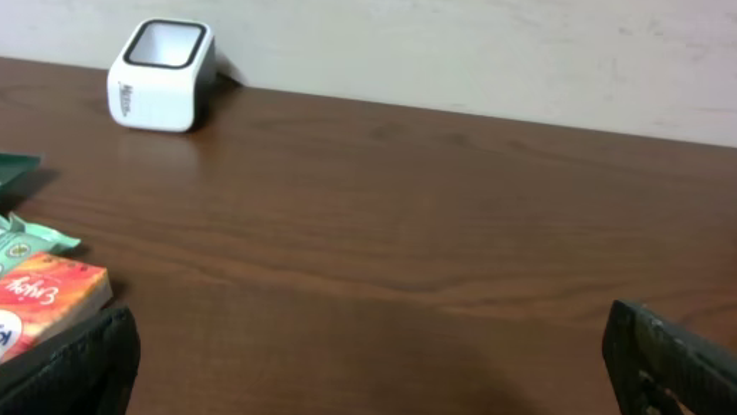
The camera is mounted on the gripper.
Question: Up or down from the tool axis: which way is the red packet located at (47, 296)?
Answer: Move down.

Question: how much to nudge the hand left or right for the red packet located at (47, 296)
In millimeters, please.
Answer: Best guess: 178 mm left.

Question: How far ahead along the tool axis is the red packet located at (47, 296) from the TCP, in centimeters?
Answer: 13.1 cm in the pointing direction.

